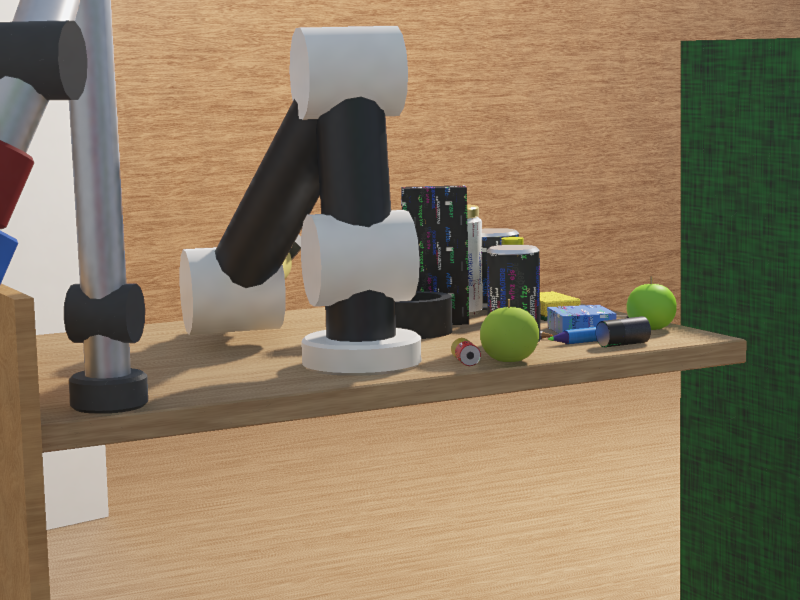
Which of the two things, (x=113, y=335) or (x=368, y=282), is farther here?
(x=368, y=282)

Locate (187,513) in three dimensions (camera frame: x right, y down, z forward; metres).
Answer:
(-0.508, 0.511, 4.085)

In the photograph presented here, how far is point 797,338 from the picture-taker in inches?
100.23

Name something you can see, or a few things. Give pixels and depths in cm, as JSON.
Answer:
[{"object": "can", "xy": [514, 279], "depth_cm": 210.3}, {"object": "box", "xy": [442, 242], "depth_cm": 228.7}]

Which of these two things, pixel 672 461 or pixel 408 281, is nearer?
pixel 408 281

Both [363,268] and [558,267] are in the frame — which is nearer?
[363,268]

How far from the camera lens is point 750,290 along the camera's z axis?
263.5 cm

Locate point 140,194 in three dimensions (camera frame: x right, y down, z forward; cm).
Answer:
(-74.3, -30.2, 488.9)

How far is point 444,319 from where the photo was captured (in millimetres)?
2215

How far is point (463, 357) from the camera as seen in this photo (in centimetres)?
200.0

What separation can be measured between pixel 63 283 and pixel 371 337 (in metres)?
2.081

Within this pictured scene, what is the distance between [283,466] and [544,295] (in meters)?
2.253

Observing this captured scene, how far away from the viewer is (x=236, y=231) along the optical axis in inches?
82.43

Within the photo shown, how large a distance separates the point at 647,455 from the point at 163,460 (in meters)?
1.302

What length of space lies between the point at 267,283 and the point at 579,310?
414mm

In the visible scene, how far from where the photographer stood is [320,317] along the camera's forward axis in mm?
2397

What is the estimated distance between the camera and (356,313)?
197.7 centimetres

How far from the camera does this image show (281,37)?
202.85 inches
